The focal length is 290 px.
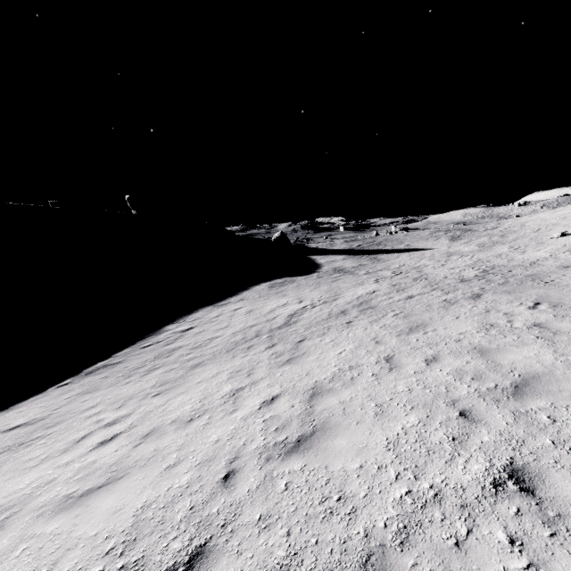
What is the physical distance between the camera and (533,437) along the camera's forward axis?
4.10m

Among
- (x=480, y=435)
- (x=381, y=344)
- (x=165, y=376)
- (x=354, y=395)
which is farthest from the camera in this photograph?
(x=165, y=376)

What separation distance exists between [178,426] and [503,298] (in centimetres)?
1164

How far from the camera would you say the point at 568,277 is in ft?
39.0

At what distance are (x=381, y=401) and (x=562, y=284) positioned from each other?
34.1 feet

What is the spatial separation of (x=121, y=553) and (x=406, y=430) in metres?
4.58

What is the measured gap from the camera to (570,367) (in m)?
5.55

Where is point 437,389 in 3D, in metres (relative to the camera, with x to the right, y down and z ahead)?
(3.08, 2.10, 5.78)

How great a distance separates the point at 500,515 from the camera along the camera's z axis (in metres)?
3.18

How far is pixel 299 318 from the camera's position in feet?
46.5

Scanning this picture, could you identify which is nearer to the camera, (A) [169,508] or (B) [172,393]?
(A) [169,508]

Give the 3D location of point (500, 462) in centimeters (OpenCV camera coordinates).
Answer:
(287, 237, 381)

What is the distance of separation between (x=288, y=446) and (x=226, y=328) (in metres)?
10.8

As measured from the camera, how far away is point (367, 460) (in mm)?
4438

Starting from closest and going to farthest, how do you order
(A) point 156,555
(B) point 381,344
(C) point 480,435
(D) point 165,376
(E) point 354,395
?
(A) point 156,555, (C) point 480,435, (E) point 354,395, (B) point 381,344, (D) point 165,376

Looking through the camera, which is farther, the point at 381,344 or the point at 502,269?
the point at 502,269

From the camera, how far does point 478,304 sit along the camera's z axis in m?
10.5

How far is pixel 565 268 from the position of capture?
13.6 meters

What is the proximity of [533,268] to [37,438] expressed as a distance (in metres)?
22.0

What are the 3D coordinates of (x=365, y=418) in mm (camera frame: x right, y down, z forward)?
(1524, 2546, 5449)

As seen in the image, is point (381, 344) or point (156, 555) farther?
point (381, 344)

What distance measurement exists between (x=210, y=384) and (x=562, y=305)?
36.4 feet

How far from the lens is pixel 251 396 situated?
7.61 m
